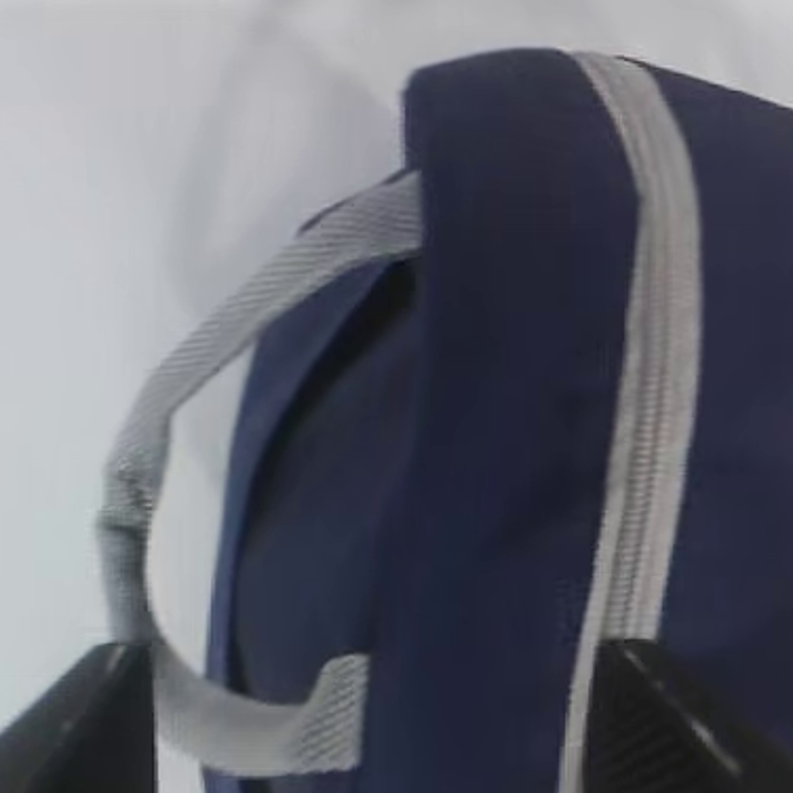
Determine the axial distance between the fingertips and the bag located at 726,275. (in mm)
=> 111 mm more.
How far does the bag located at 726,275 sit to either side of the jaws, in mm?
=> Looks like 73 mm right.
